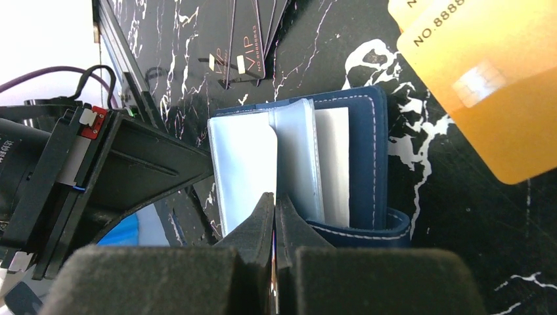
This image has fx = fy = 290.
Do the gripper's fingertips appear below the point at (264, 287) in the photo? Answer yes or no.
No.
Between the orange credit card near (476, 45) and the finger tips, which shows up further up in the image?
The orange credit card near (476, 45).
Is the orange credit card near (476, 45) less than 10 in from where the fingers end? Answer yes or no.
Yes.
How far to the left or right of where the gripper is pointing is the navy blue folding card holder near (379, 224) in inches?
Right: 1.6 in.
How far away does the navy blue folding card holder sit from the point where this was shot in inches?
4.2 in.
